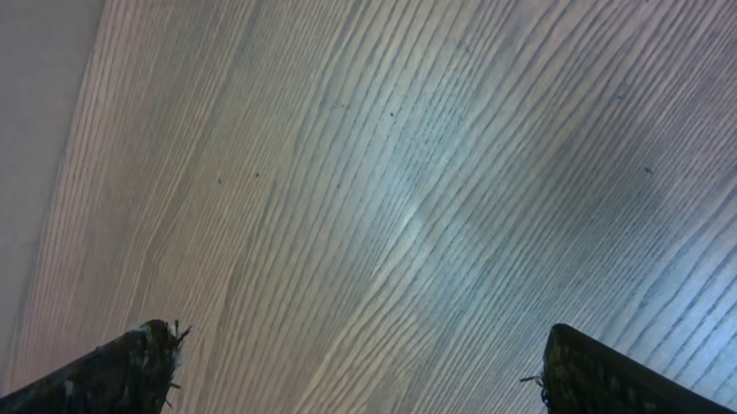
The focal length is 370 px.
Operator: Tell me how far it is between the spot at pixel [372, 396] and the spot at pixel [333, 201].
Options: 7.0 inches | 3.2 inches
Robot: 7.0 inches
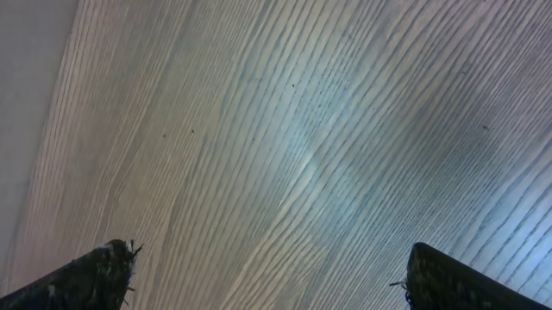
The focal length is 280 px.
Operator: Tell me how far it is between the spot at pixel [455, 282] and the spot at pixel [119, 294].
Options: 3.8 inches | 7.2 inches | 2.0 inches | 13.5 inches
Robot: 3.8 inches
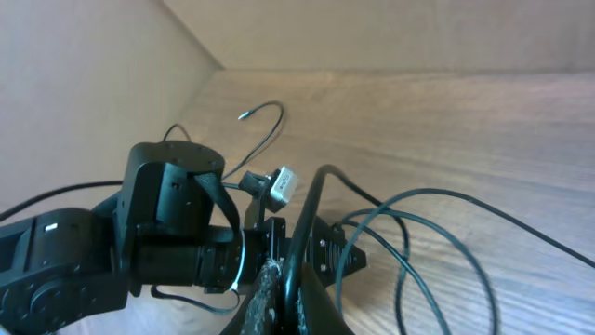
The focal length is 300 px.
Operator: Tell me how far it is between the spot at pixel [85, 24] and the spot at pixel [217, 116].
Options: 14.6 inches | 7.2 inches
Robot: 14.6 inches
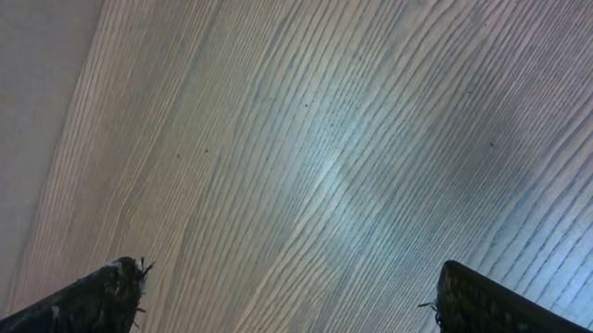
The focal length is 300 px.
Operator: Tell me how far it is between the spot at pixel [286, 161] and the spot at pixel [18, 288].
Options: 20.7 inches | 13.9 inches
Robot: 20.7 inches
